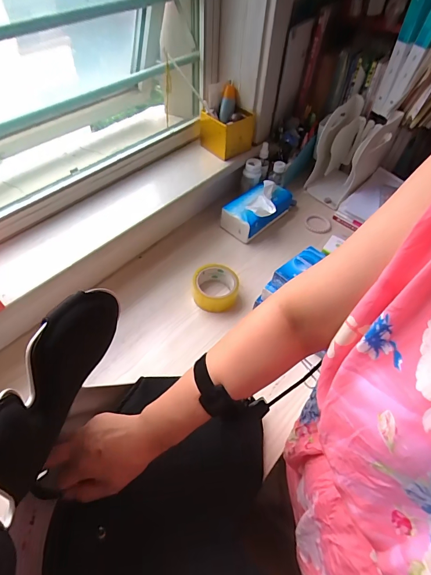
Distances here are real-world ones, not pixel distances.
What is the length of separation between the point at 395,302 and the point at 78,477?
39.2 cm

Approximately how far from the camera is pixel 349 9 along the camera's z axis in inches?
35.04

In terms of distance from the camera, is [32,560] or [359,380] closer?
[359,380]

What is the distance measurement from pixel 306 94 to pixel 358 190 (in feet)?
1.008

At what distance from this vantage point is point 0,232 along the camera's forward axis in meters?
0.641

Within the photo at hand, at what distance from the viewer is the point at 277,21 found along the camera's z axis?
28.87 inches

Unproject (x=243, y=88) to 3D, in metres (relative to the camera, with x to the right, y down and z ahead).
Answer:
(0.073, -0.525, 0.895)

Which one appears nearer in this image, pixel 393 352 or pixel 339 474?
pixel 393 352

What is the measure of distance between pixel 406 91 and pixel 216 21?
0.492 m

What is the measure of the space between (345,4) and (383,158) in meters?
0.407

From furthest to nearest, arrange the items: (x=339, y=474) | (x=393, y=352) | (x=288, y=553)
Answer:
1. (x=288, y=553)
2. (x=339, y=474)
3. (x=393, y=352)

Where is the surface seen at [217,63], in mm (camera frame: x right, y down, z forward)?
(5, -546, 825)

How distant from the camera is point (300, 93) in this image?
3.091 ft

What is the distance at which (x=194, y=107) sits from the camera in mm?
931

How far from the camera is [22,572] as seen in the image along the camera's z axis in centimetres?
38.8

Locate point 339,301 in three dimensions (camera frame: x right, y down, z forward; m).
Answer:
(0.117, 0.013, 0.320)

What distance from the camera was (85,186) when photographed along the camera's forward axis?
73.1cm

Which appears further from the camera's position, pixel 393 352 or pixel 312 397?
pixel 312 397

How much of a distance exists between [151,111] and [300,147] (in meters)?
0.539

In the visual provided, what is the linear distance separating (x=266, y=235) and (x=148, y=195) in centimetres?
31.7

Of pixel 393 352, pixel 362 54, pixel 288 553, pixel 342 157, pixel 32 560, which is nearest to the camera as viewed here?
pixel 393 352

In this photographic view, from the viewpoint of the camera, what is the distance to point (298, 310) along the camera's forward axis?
36.2 cm

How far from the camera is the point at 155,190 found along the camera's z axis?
78.1cm
